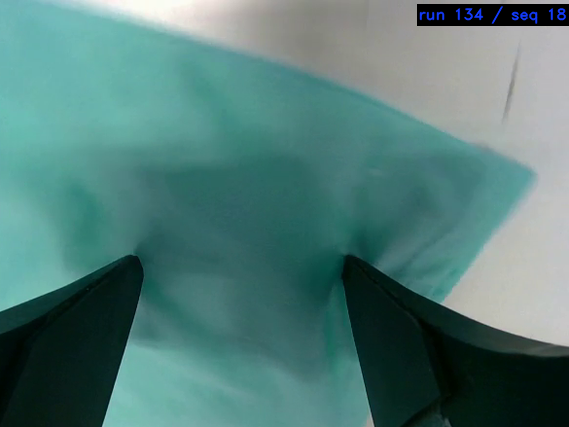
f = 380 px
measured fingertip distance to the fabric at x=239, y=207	2.5cm
